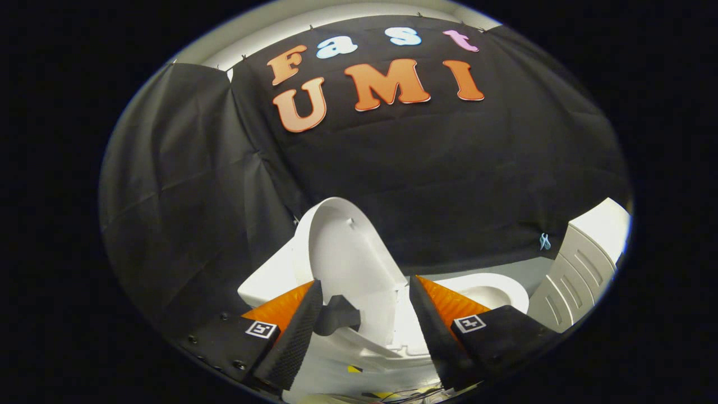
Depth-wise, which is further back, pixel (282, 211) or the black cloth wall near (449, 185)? pixel (282, 211)
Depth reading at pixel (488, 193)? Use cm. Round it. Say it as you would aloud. eighty-six centimetres
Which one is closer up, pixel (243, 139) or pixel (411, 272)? pixel (243, 139)
